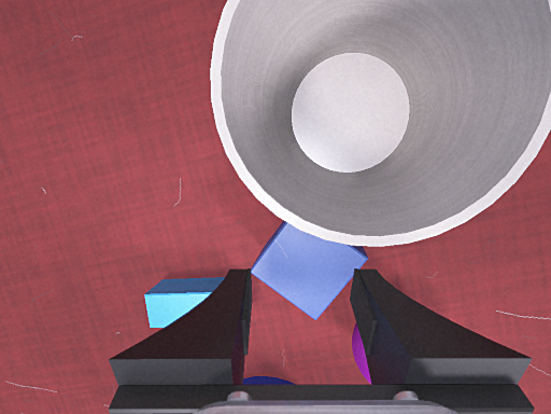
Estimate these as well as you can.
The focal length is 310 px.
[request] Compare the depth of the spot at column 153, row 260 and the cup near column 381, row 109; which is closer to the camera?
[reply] cup near column 381, row 109
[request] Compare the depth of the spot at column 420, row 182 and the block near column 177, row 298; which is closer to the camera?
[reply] spot at column 420, row 182
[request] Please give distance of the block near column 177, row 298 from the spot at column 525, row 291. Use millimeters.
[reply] 181
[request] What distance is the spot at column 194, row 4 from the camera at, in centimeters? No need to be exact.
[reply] 16
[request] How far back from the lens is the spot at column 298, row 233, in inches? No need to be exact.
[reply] 5
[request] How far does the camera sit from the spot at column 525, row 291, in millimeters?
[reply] 160
